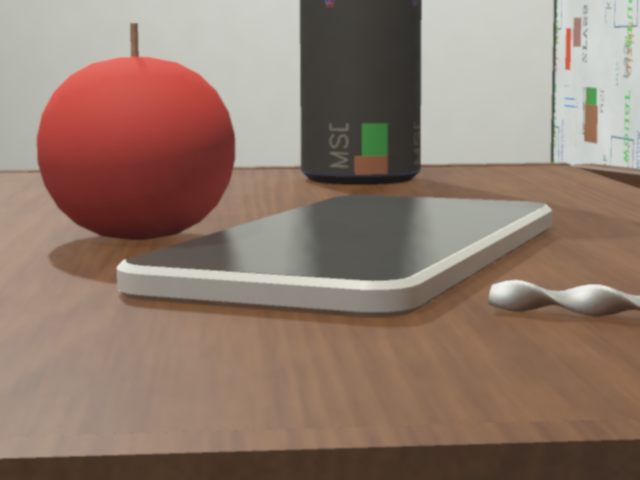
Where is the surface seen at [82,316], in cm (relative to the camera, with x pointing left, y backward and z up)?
(5.3, -28.8, -1.7)

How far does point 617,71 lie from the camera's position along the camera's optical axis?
0.880 m

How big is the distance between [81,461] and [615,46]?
0.750 metres

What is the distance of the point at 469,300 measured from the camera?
30.3 cm

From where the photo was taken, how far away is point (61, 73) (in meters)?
3.983

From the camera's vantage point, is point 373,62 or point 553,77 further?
point 553,77

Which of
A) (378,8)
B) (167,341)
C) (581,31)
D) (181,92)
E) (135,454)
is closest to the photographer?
(135,454)

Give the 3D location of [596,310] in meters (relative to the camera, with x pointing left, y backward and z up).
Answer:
(-0.060, -0.283, -0.015)

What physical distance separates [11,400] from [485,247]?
0.511 feet

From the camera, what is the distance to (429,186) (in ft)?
1.795

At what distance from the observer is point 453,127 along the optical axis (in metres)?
3.431

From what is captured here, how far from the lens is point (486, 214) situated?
0.393 m

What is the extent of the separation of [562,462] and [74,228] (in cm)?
26.3

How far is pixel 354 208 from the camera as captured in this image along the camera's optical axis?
0.409m

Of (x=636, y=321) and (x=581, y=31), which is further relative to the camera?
(x=581, y=31)

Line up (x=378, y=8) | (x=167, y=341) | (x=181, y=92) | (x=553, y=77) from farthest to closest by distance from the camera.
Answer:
(x=553, y=77)
(x=378, y=8)
(x=181, y=92)
(x=167, y=341)

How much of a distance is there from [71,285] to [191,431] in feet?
0.433

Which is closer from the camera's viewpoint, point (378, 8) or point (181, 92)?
point (181, 92)

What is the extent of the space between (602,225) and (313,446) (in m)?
0.255

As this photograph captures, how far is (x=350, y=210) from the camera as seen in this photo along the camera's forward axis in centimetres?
40.4

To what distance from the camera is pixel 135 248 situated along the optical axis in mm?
384

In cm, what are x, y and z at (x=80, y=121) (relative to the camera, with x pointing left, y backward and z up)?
(6.9, -37.3, 3.4)

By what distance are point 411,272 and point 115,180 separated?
0.376ft
